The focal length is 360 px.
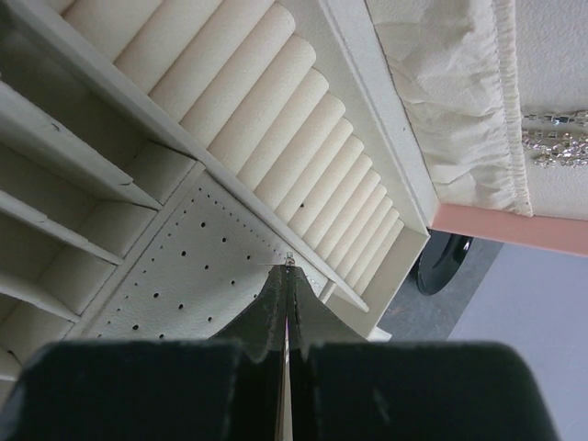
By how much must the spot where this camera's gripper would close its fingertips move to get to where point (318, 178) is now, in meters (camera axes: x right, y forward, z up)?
(0.014, 0.020, 0.041)

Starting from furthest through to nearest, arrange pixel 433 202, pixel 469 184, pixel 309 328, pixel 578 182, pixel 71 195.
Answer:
pixel 433 202, pixel 469 184, pixel 578 182, pixel 71 195, pixel 309 328

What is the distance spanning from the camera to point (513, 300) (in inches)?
26.56

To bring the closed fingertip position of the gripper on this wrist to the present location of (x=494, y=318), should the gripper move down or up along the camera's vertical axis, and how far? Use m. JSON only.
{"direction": "down", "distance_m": 0.162}

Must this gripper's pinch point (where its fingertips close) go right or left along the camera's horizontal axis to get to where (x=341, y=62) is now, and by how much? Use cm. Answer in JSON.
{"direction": "right", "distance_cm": 2.1}

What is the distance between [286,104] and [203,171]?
46mm

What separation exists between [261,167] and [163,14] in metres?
0.061

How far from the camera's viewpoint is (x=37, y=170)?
11.4 cm

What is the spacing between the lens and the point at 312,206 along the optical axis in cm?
17.4

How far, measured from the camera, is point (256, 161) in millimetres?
141

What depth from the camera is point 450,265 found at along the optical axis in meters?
0.489

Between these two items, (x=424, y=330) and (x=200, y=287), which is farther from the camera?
(x=424, y=330)

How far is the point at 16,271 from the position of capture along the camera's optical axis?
0.119 meters

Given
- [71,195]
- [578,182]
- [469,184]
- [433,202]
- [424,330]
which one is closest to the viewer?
[71,195]

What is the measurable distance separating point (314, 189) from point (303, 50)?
0.061 m

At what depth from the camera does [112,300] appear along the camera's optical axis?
10.8cm

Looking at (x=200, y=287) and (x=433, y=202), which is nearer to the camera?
(x=200, y=287)

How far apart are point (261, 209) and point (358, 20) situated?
0.266 feet

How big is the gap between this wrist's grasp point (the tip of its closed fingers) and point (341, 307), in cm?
9.9

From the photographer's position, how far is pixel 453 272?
0.498 m

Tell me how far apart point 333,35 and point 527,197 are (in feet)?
0.461

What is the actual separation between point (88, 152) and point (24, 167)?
37 millimetres

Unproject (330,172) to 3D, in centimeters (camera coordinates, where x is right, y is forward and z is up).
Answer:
(1.8, 17.4, 2.4)

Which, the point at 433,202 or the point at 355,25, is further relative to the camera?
the point at 433,202

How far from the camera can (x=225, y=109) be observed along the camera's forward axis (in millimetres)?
125

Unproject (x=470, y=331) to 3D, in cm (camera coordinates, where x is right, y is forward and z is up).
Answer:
(34.0, 67.9, -20.9)

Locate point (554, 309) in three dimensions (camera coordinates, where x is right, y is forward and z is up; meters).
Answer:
(0.471, 0.639, -0.158)
